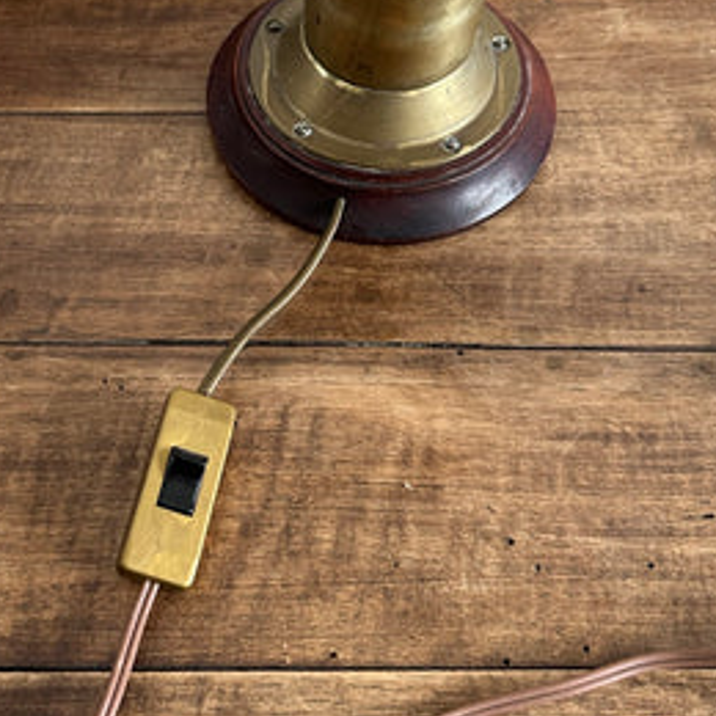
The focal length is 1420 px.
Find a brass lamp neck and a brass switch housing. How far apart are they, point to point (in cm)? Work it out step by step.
Brass lamp neck: pixel (378, 6), depth ≈ 43.5 cm
Brass switch housing: pixel (169, 527), depth ≈ 40.3 cm
Offset across the image ≈ 16.6 cm
Depth offset = 43.5 − 40.3 = 3.2 cm
Straight-line distance = √(offset across the image² + depth offset²) = √(16.6² + 3.2²) = 16.9 cm
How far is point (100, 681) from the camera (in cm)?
38.9
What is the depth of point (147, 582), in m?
0.397
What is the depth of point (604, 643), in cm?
39.1
